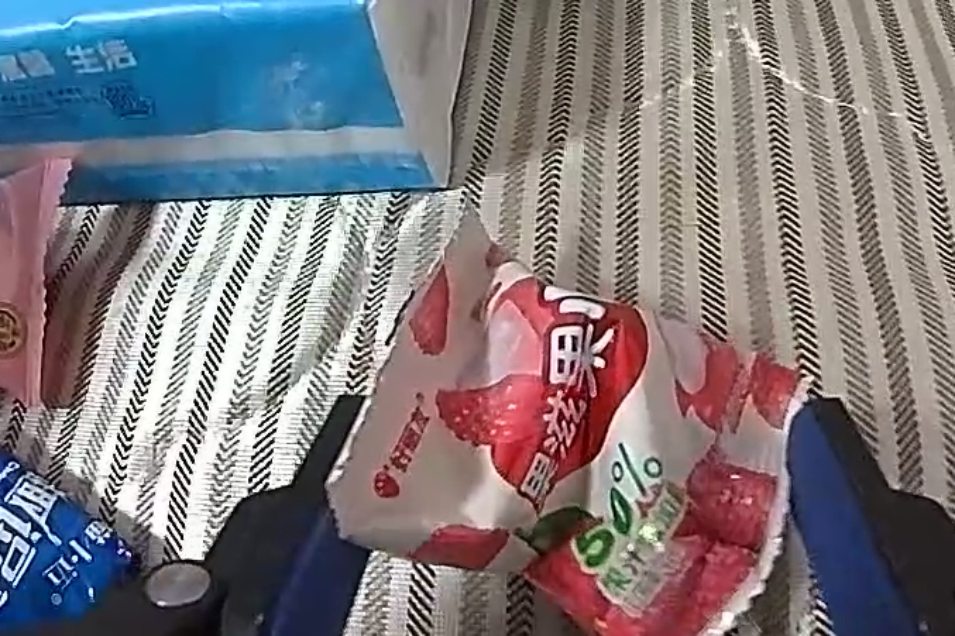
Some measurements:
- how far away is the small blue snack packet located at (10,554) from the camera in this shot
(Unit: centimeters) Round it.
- about 12 centimeters
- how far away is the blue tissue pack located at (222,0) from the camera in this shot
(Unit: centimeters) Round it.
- about 14 centimeters
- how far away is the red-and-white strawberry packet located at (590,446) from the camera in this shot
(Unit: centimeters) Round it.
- about 11 centimeters
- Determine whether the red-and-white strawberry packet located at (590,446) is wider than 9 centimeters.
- no
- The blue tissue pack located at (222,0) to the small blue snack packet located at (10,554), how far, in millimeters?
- about 105 millimeters
